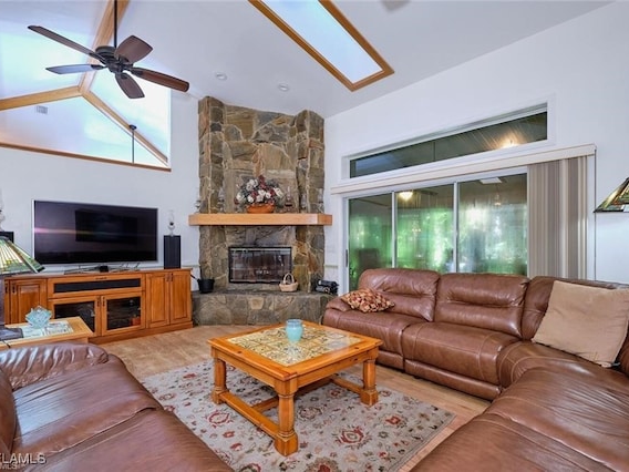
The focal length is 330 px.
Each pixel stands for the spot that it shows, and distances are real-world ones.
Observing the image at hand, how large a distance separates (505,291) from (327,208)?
3.01 m

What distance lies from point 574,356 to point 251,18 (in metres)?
4.04

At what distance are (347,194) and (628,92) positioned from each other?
3186mm

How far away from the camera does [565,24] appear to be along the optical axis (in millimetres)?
2919

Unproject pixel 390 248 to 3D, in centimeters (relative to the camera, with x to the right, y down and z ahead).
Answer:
(107, 18, 459)

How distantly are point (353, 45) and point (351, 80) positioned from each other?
49 centimetres

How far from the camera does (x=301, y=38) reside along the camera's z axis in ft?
12.0

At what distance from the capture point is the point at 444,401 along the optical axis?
240 cm

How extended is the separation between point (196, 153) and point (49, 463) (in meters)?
4.65

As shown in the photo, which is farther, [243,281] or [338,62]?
[243,281]

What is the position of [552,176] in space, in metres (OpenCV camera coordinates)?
(2.17, -0.54, 2.94)

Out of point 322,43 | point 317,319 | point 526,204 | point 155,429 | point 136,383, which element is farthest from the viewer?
point 317,319

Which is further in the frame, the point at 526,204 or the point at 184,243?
the point at 184,243

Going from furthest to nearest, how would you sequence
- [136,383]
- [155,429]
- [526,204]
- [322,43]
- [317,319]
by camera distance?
[317,319] → [322,43] → [526,204] → [136,383] → [155,429]

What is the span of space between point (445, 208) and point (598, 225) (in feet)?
4.85

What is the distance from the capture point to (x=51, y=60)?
4.29 metres

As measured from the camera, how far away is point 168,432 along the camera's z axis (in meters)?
1.26

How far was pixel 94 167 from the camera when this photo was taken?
170 inches

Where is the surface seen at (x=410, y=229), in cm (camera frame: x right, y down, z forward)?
(129, -8, 436)

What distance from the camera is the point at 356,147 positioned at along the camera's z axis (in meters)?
4.80

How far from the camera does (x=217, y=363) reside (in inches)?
95.3

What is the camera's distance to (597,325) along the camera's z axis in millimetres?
2053

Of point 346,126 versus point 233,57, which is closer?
point 233,57
